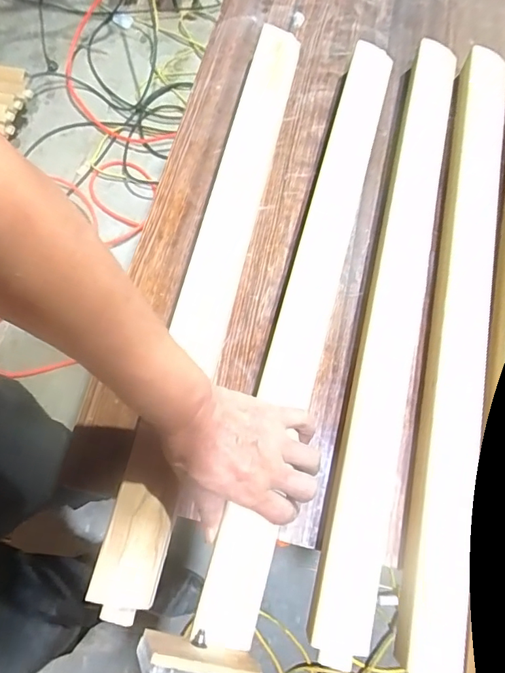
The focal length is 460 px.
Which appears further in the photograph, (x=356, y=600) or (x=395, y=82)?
(x=395, y=82)

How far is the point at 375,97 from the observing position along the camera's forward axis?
0.58 m

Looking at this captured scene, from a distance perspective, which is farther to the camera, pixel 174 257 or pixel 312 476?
pixel 174 257

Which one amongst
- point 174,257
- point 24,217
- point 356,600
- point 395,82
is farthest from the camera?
point 395,82

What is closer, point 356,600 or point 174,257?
point 356,600

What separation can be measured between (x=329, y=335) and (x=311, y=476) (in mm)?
157

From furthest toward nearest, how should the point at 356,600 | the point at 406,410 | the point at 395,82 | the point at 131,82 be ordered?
the point at 131,82 → the point at 395,82 → the point at 406,410 → the point at 356,600

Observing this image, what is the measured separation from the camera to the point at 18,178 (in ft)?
0.79

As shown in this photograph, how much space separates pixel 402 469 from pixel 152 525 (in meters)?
0.24

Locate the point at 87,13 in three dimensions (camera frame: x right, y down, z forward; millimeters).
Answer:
(-682, -1341, 1909)

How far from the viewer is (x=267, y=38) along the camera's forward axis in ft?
2.02

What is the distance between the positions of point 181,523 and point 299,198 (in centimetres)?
97.3

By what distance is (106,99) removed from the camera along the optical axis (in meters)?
1.72

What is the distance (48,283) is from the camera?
0.871 feet

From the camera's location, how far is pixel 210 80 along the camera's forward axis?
622mm

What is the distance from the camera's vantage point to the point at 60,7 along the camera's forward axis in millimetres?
1924

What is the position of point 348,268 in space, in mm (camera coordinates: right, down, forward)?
(108, -76, 520)

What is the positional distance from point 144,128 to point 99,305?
160.8cm

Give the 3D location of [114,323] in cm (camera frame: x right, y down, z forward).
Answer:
(-9.1, -0.9, 30.1)

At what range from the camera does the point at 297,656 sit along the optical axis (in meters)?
1.05

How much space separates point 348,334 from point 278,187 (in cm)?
20.2

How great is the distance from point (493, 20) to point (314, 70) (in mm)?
264

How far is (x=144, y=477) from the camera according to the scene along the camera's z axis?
0.41m
